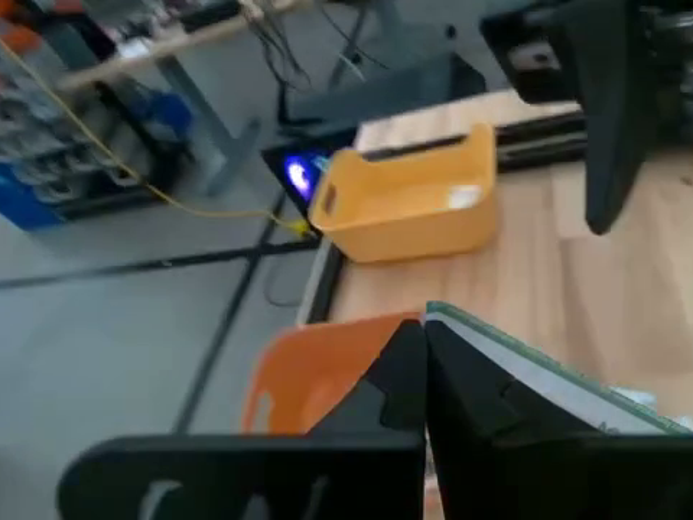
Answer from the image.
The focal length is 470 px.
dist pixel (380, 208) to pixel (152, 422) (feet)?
4.9 ft.
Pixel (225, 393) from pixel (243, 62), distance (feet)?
9.5 ft.
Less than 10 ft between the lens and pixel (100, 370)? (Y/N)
Y.
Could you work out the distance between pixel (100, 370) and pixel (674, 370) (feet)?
7.2 ft.
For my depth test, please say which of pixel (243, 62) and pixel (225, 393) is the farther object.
Pixel (243, 62).
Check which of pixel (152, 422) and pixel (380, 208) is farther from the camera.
Pixel (152, 422).
